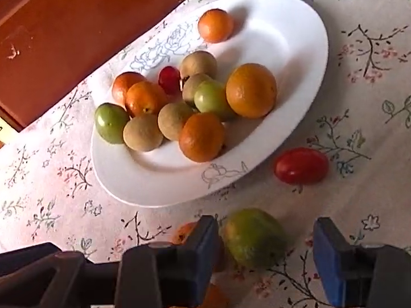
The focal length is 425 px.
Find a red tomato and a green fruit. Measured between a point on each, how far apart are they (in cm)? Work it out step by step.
Red tomato: pixel (301, 165), depth: about 22.7 cm
Green fruit: pixel (254, 237), depth: about 20.3 cm
Offset across the image: about 4.1 cm
Depth offset = 22.7 - 20.3 = 2.4 cm
Straight-line distance = sqrt(offset across the image^2 + depth offset^2) = sqrt(4.1^2 + 2.4^2) = 4.8 cm
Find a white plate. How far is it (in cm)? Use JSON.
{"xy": [302, 40], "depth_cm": 29.4}
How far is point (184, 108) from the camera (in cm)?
28.3
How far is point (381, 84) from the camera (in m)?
0.247
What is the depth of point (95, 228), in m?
0.287
